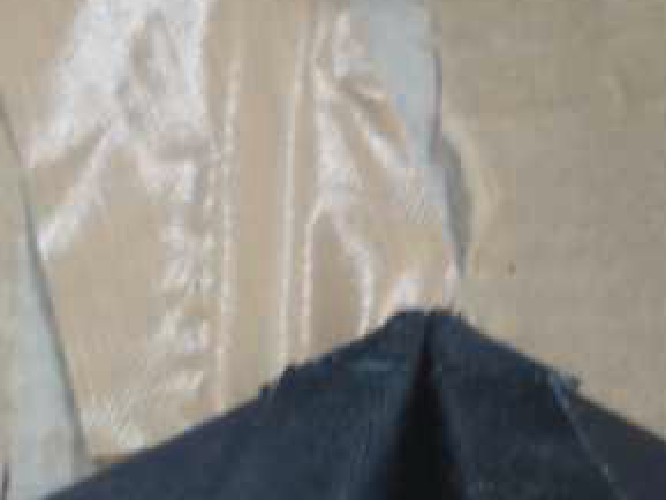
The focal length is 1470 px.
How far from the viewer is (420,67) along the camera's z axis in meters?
0.168

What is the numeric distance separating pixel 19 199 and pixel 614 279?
0.215 ft

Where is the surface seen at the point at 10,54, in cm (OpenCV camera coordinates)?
(-3.7, -2.2, 17.2)

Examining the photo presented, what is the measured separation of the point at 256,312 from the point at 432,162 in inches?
1.03

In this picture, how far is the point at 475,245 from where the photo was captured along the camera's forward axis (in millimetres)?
154

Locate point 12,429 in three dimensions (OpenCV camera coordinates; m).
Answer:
(-0.032, 0.018, 0.150)

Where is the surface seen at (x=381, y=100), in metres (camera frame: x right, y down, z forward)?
(0.005, -0.017, 0.165)

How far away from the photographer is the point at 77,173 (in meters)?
0.163

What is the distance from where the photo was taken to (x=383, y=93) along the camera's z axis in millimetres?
166

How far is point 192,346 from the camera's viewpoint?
15.0 centimetres

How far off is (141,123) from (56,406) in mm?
34

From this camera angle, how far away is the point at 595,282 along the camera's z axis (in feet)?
0.494

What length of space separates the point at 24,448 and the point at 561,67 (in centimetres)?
7.3

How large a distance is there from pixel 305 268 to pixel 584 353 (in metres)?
0.030

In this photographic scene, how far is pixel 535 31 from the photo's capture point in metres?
0.170

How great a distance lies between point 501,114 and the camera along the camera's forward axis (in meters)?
0.164

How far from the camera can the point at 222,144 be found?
0.162 meters

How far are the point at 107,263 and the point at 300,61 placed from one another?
3.2 centimetres
